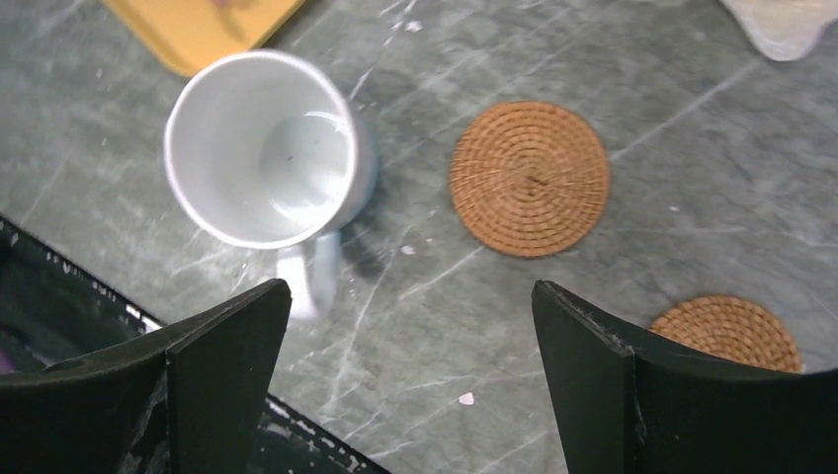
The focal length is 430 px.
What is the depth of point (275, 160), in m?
0.278
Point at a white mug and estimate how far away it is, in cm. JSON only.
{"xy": [272, 168], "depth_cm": 27.8}
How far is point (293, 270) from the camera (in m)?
0.204
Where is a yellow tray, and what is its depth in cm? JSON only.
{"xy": [193, 32], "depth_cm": 27.3}
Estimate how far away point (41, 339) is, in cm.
29.0
